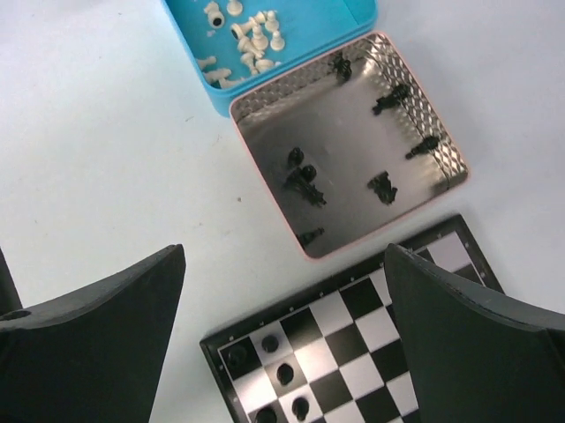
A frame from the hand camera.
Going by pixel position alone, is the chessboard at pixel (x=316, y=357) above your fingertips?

No

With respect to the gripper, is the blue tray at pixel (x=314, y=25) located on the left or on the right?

Right

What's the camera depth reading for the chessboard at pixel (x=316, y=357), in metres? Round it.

0.32m

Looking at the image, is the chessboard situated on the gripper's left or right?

Right

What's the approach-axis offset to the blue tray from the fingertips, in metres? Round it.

0.32m

